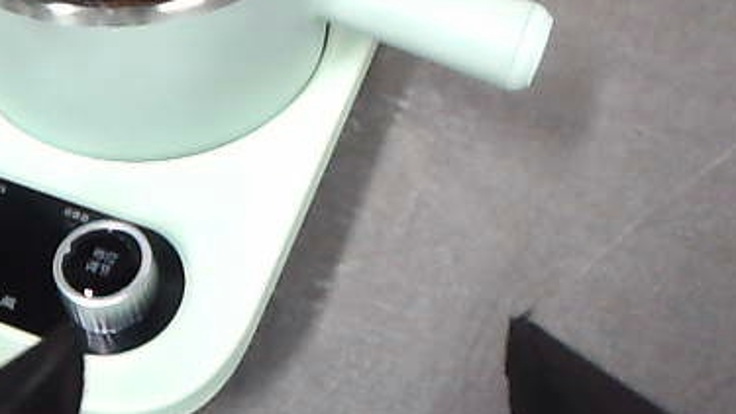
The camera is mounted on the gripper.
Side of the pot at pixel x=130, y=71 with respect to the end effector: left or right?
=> Left.
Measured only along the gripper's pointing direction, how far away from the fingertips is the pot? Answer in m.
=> 0.182 m.
